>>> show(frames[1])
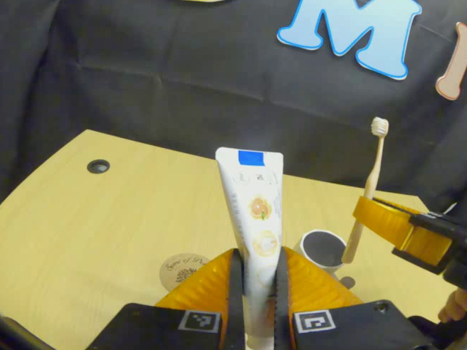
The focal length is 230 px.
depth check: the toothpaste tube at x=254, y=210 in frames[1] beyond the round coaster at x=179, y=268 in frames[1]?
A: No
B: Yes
A

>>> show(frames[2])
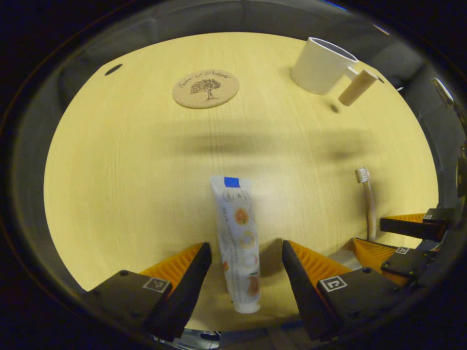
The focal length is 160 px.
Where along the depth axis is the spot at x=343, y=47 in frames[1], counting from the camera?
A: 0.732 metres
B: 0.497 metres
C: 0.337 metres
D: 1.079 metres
B

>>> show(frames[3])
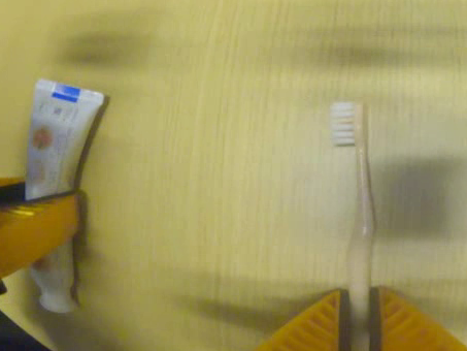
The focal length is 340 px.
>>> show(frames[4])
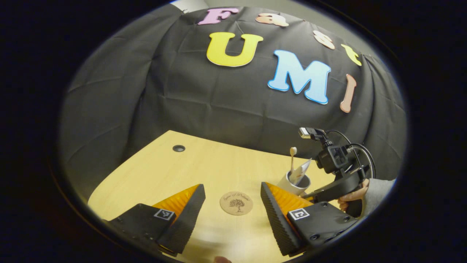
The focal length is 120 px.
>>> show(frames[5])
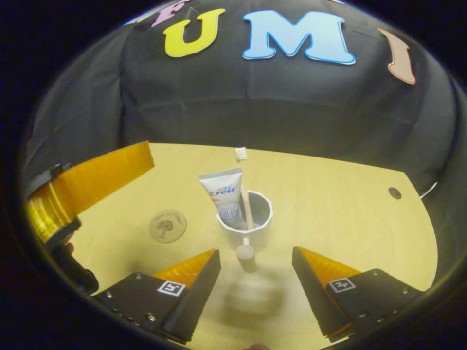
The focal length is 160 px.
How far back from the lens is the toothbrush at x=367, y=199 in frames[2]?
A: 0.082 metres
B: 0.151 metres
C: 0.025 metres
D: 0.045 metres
B

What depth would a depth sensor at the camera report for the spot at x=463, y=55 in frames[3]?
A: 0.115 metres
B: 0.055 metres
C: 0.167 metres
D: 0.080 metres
A

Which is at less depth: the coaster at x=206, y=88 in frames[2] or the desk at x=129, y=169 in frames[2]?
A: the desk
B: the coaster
A

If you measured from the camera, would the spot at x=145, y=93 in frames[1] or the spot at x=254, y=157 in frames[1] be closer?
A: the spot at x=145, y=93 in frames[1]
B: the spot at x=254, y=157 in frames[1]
B

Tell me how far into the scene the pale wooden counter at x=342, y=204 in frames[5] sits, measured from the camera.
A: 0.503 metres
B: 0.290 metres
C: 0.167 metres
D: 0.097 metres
B

